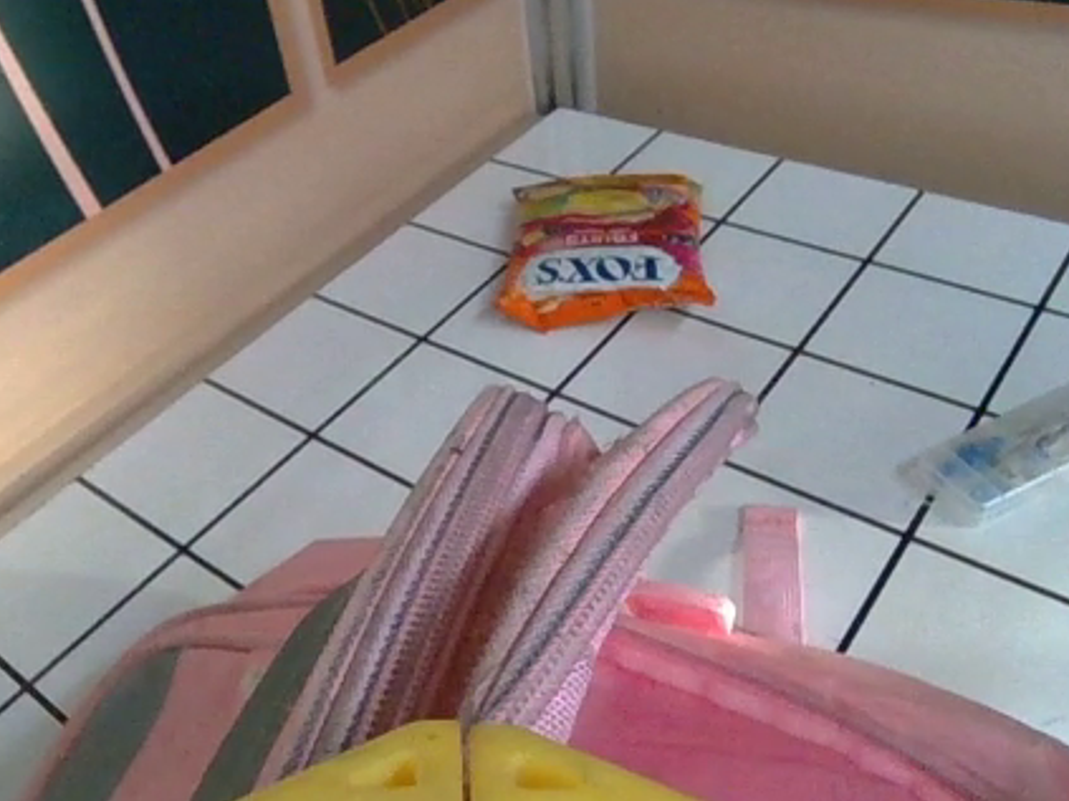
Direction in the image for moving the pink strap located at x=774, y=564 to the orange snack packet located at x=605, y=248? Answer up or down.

up

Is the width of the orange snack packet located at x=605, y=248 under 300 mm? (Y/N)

Y

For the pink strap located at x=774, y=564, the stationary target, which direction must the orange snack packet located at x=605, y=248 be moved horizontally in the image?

right

